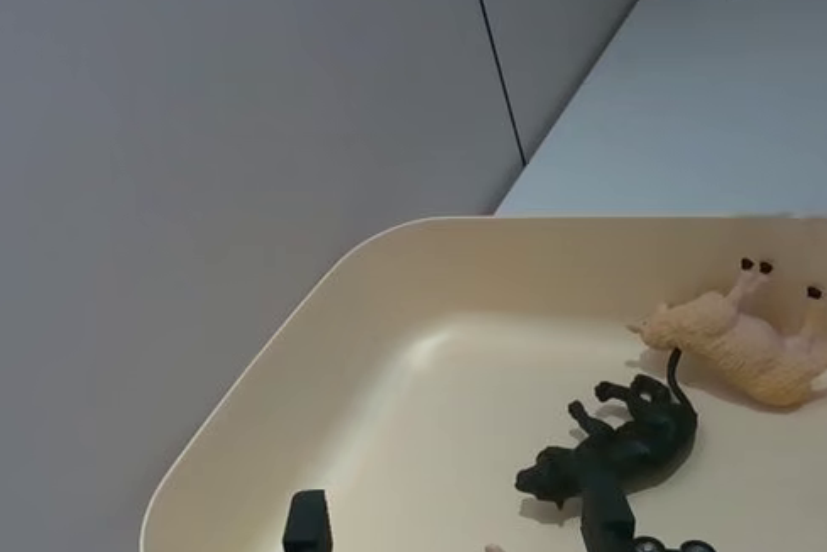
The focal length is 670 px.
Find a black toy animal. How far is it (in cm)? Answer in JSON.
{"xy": [645, 447], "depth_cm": 29.1}
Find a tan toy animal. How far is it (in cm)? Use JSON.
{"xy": [768, 364], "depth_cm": 29.6}
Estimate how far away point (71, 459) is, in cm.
25.9
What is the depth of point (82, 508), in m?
0.265
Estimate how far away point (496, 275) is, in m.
0.382
